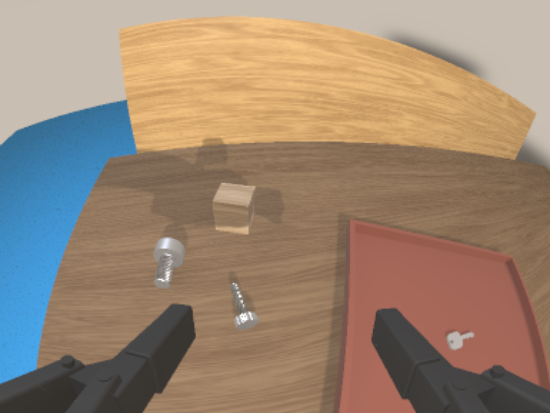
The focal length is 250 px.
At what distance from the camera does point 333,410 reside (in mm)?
140

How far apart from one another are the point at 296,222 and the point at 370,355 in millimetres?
170

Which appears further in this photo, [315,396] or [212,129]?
[212,129]

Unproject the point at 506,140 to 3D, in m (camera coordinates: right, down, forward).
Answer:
(1.185, -0.362, 0.872)

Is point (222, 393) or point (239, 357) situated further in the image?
point (239, 357)

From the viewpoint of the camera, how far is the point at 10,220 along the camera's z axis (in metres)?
1.381

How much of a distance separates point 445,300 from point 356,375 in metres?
0.135

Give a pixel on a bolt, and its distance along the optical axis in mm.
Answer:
(245, 317), 181 mm

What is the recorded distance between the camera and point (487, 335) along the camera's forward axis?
0.177 metres

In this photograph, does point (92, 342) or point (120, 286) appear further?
point (120, 286)

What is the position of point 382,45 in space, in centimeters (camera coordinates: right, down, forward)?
(28.1, -43.6, 53.3)

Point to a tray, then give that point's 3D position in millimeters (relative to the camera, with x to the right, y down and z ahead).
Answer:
[439,309], at (172, 105, 207)

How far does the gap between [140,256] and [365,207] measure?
0.936 ft

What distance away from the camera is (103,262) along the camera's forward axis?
0.737 feet

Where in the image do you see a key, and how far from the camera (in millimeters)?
(457, 339), 176 millimeters

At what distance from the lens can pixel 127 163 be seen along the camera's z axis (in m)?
0.373

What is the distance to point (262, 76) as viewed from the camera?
54.8 centimetres

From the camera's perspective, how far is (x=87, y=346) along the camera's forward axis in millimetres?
154

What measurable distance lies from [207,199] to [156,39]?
0.417 metres

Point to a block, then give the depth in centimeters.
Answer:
(233, 207), 25.2 centimeters

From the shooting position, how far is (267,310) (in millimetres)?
207
